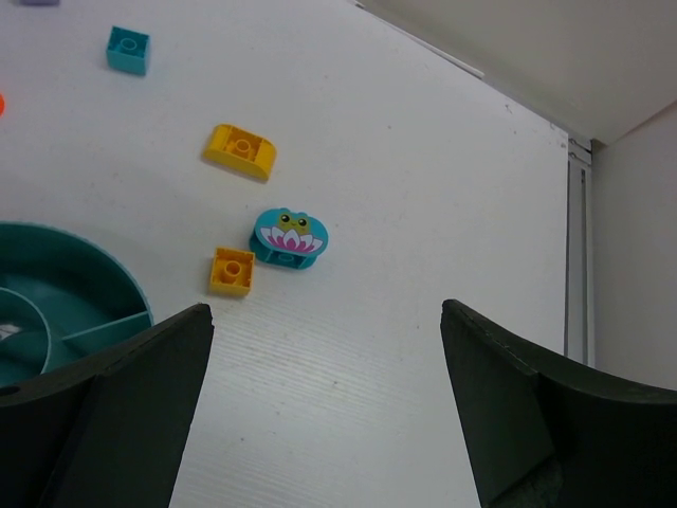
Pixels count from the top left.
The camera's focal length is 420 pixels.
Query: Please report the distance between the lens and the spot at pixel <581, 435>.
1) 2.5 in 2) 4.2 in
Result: 1)
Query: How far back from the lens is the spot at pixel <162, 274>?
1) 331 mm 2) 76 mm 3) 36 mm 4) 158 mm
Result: 1)
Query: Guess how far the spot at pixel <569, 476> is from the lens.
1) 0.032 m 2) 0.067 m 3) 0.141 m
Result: 2)
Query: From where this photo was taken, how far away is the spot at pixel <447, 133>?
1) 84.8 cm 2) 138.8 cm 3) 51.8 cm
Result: 3)
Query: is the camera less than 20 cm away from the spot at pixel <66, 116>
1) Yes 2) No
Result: 2)
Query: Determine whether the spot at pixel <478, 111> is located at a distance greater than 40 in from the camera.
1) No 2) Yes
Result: 1)
